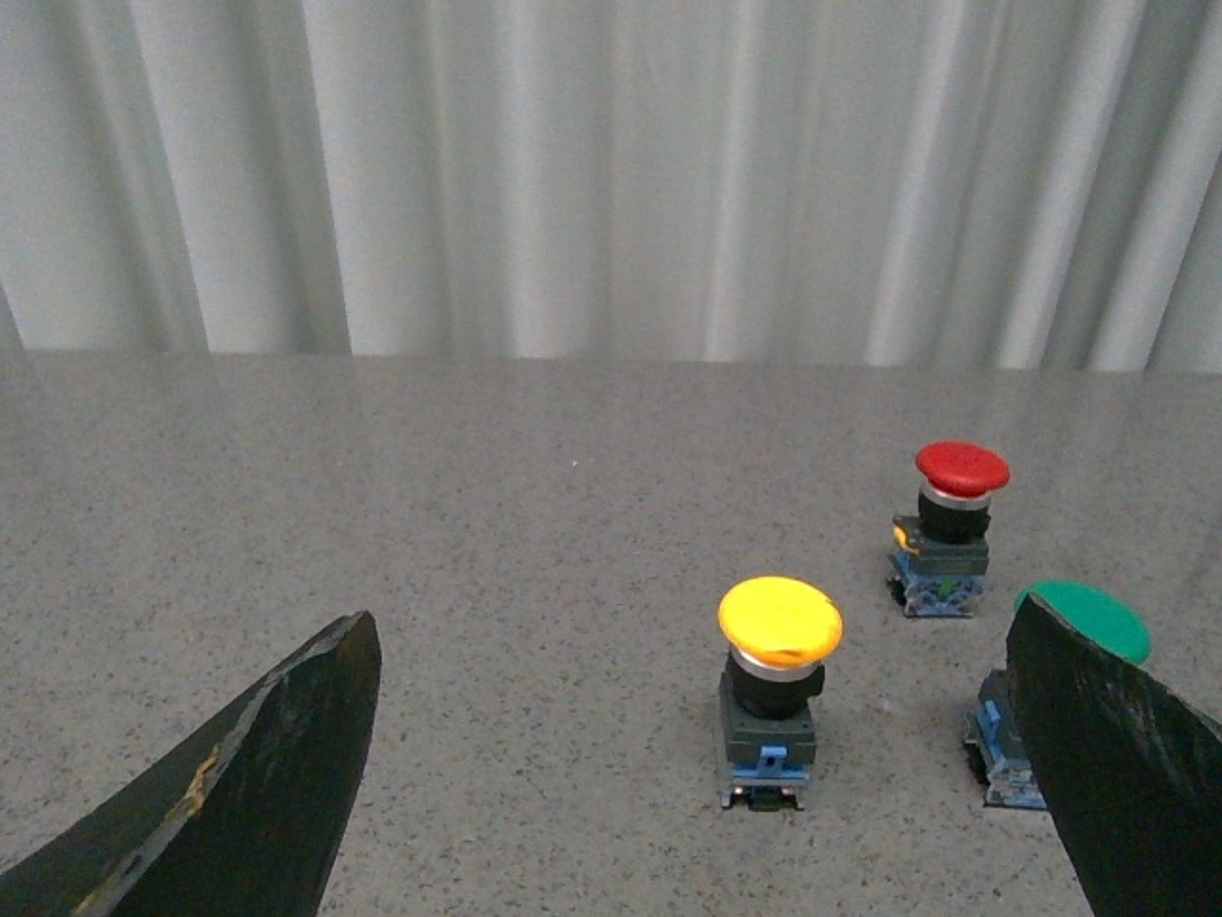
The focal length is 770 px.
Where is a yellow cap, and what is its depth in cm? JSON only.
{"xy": [778, 619], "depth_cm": 23.8}
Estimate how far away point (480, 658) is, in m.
0.330
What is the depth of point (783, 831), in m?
0.256
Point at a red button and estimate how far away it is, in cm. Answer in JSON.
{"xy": [961, 469], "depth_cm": 32.3}
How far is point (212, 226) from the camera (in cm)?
61.6
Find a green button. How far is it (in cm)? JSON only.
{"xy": [1096, 612], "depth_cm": 24.0}
